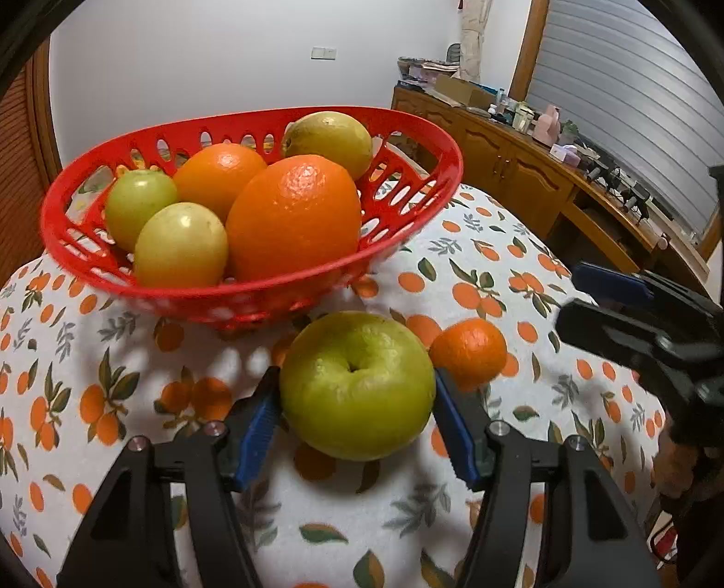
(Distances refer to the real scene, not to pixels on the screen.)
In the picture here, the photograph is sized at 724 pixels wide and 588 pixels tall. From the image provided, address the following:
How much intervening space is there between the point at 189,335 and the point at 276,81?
200.5 cm

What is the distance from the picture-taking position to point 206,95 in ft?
4.29

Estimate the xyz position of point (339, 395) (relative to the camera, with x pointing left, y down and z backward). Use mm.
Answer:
(7, 32, -86)

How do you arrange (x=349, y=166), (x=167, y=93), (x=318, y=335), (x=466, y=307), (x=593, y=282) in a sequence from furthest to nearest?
(x=167, y=93) → (x=466, y=307) → (x=349, y=166) → (x=593, y=282) → (x=318, y=335)

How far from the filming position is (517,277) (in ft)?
0.79

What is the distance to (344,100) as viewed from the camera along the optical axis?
174.9cm

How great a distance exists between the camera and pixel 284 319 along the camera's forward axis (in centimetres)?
17.1

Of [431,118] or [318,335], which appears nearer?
[318,335]

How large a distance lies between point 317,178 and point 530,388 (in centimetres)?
18.6

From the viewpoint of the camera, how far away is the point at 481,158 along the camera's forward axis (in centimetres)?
129.2

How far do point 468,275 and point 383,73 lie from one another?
85.44 inches

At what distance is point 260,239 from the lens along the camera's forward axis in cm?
12.7

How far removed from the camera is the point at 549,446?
0.215 ft

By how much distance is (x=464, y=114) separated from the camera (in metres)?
1.28

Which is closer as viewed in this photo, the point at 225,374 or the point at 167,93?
the point at 225,374

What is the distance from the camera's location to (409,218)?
0.497 feet

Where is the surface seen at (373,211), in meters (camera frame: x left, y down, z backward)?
(-0.008, -0.058, -0.195)

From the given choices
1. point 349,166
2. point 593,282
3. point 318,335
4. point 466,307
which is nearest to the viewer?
point 318,335

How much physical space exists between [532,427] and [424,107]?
6.431 ft

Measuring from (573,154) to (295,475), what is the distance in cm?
150.7

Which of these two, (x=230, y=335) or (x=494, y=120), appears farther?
(x=494, y=120)

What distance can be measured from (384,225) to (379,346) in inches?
3.88

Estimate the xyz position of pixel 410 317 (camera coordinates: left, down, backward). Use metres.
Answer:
(-0.032, 0.016, -0.188)
